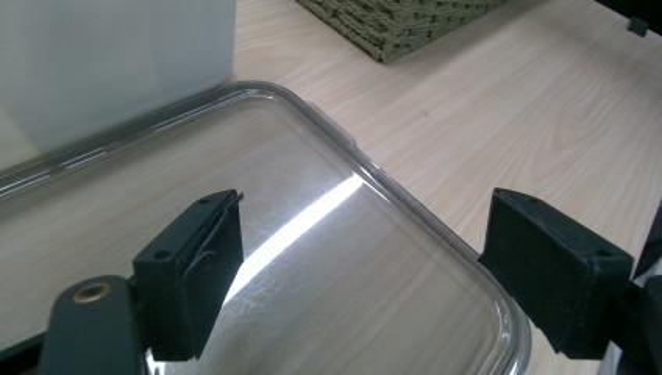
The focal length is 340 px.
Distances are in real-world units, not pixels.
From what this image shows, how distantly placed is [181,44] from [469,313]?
7.23 inches

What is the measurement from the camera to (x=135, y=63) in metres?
0.15

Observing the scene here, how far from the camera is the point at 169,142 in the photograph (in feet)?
0.57

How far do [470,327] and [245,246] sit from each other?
0.11 meters

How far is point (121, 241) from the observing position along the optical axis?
14.0 cm

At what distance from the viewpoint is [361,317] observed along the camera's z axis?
0.14 m

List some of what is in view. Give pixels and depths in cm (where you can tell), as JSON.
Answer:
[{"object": "white compartment box", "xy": [117, 64], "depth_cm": 14.5}, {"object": "clear plastic lid", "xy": [406, 194]}]

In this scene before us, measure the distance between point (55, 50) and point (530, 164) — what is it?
25.6 cm

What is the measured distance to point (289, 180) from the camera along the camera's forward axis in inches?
6.90

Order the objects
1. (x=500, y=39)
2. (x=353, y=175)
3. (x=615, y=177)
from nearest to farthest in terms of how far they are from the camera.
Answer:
(x=353, y=175) < (x=615, y=177) < (x=500, y=39)

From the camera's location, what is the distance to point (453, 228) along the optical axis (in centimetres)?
18.1

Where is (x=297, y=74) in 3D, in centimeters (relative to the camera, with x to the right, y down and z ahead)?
(-2.3, -7.6, 22.7)

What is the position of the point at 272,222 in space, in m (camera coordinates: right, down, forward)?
(-0.028, 0.017, 0.160)

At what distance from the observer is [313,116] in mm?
204

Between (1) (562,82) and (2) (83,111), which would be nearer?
(2) (83,111)

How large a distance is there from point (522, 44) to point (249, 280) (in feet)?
1.08

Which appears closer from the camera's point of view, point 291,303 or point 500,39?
point 291,303

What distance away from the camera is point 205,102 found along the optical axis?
192mm
